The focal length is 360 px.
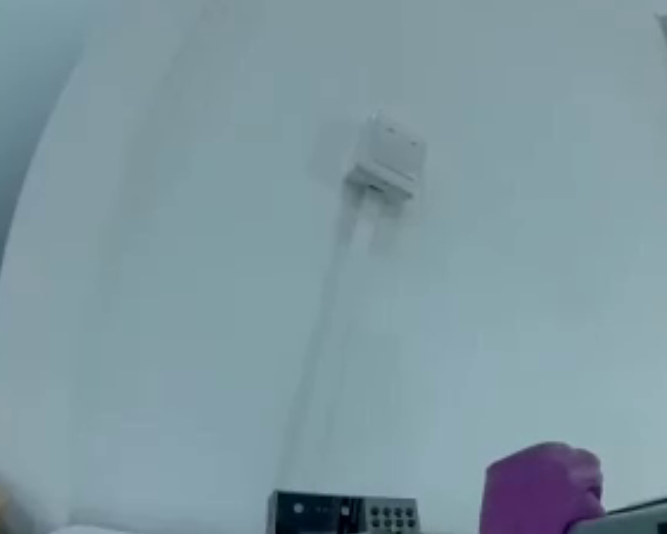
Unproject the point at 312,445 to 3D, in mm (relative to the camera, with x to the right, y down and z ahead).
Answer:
(-32, 219, 410)

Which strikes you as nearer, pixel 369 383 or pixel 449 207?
pixel 369 383

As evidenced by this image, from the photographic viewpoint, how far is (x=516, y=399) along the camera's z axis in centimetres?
52.9

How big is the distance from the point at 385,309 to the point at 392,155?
0.197m

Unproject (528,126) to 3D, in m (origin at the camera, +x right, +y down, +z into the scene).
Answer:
(0.333, -0.267, 0.594)

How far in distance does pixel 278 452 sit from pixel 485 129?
1.866ft

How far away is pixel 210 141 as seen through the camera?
41.0cm

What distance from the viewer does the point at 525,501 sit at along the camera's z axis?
182mm

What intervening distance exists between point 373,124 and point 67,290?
0.383 m

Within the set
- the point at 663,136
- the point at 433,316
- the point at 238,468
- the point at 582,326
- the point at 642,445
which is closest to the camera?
the point at 238,468

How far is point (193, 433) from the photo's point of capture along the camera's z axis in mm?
366

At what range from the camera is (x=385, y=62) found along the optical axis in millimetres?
500

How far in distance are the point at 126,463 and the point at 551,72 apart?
94.6 cm

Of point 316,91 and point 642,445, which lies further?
point 642,445

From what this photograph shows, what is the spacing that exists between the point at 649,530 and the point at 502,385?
16.68 inches

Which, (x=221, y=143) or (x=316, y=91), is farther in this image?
(x=316, y=91)

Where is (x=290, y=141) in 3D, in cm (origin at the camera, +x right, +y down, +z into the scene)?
(-5.2, -15.2, 44.4)

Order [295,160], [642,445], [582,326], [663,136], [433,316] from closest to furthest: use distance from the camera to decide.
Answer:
[295,160], [433,316], [582,326], [642,445], [663,136]

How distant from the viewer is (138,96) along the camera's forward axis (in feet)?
1.205

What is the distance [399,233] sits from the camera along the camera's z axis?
0.485m

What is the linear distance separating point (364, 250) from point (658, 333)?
92.8cm

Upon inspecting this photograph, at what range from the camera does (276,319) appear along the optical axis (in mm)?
418

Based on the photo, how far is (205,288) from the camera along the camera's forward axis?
1.290 feet
